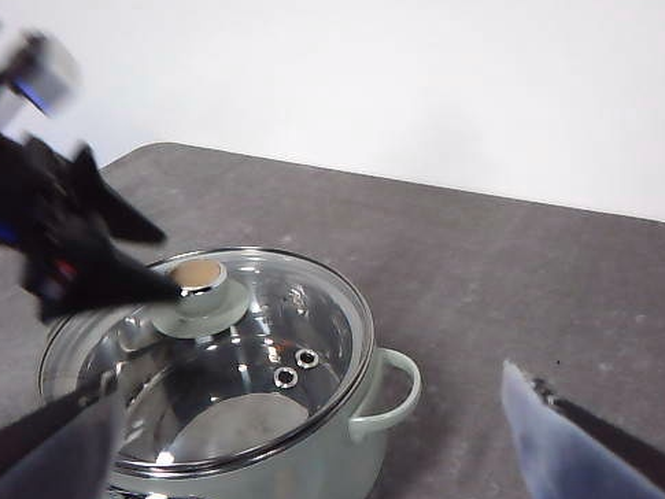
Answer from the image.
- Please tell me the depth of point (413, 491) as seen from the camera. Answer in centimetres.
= 48.3
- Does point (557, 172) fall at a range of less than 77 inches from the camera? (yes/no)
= Yes.
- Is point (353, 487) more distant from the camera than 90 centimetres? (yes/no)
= No.
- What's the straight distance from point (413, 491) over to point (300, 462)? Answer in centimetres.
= 14.8
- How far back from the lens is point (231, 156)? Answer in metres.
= 1.034
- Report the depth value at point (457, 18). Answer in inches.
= 29.6
